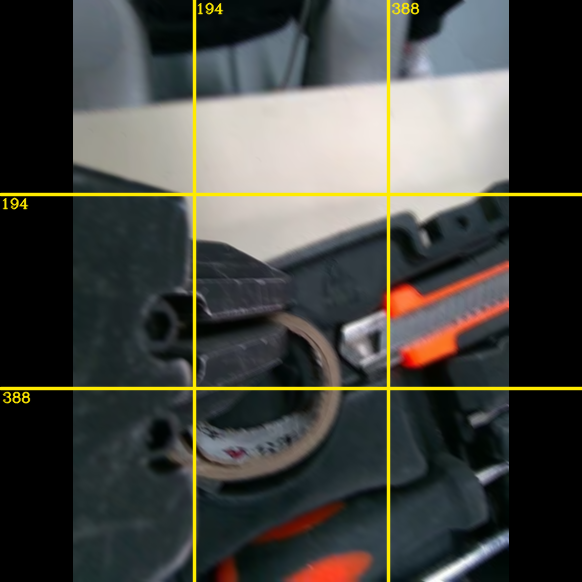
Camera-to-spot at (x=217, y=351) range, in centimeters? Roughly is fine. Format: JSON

{"value_cm": 7}

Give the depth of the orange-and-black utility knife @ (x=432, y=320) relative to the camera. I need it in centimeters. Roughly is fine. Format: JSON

{"value_cm": 13}

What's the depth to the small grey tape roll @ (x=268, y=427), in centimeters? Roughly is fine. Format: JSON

{"value_cm": 11}

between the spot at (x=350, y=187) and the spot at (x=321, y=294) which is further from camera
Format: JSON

{"value": "spot at (x=350, y=187)"}

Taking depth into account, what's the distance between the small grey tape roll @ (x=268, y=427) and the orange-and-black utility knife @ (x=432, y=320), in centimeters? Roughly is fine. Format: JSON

{"value_cm": 7}

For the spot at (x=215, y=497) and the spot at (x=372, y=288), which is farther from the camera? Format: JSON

{"value": "spot at (x=372, y=288)"}

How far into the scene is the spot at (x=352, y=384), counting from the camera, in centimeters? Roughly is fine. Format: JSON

{"value_cm": 12}

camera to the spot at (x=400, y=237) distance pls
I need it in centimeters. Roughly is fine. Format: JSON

{"value_cm": 13}

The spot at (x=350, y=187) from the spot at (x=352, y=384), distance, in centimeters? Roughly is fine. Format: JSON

{"value_cm": 8}

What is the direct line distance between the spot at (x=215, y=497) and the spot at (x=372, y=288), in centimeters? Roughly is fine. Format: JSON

{"value_cm": 8}

